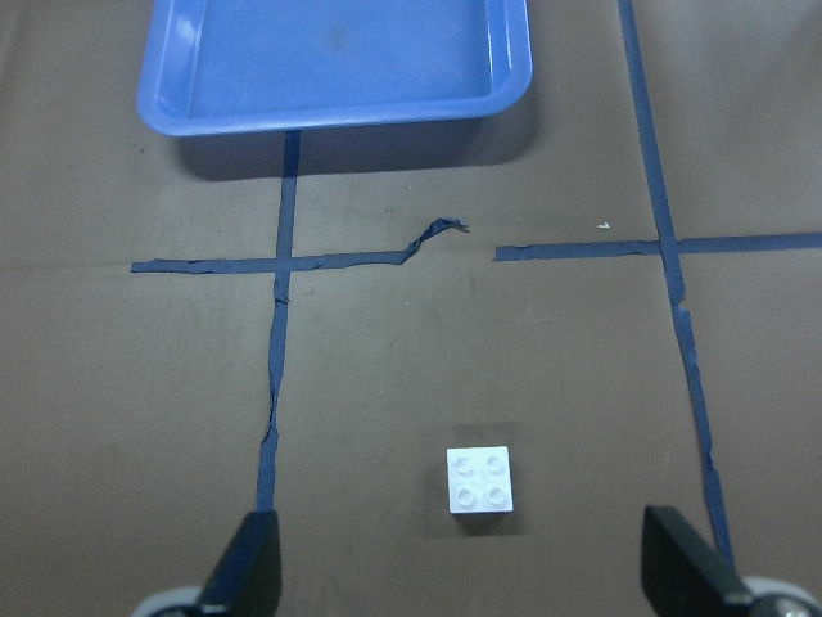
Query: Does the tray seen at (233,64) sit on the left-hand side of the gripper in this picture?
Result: yes
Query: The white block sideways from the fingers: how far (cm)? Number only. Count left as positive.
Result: -2.1
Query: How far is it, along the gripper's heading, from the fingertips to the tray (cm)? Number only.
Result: 30.4
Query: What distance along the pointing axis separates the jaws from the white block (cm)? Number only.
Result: 14.2
